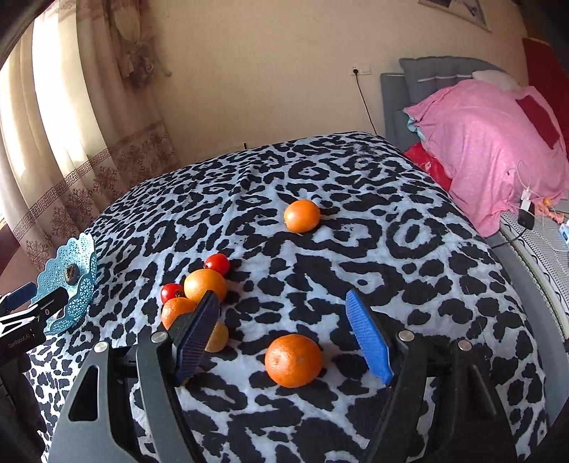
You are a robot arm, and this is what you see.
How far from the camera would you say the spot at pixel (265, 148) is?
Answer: around 0.470 m
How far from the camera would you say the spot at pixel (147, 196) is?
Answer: around 0.456 m
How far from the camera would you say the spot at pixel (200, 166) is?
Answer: around 0.490 m
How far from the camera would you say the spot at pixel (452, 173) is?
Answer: around 0.840 m
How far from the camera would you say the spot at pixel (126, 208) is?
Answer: around 0.442 m
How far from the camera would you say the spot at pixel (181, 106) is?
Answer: around 1.315 m
